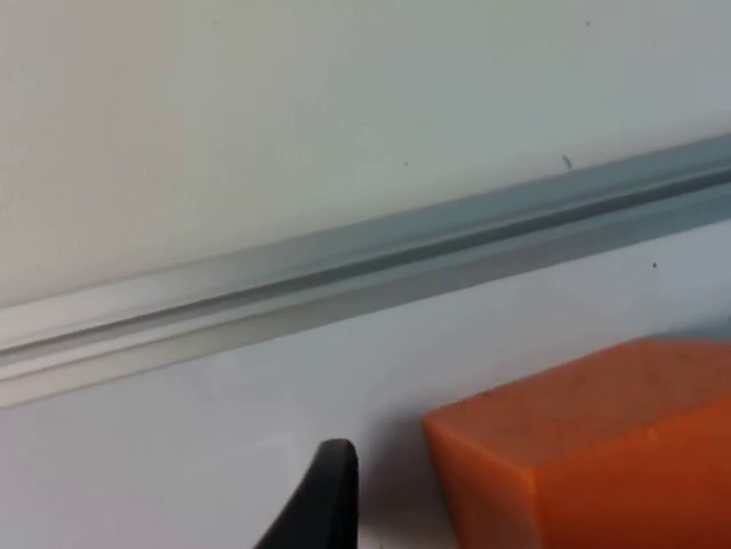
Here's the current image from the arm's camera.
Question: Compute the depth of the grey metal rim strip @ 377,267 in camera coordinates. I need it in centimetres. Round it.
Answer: The depth is 15 cm.

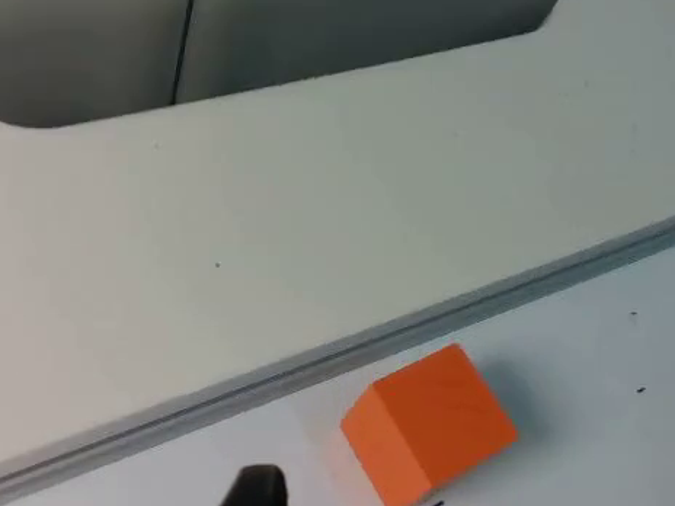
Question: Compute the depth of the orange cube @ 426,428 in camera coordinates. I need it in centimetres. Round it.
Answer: The depth is 38 cm.

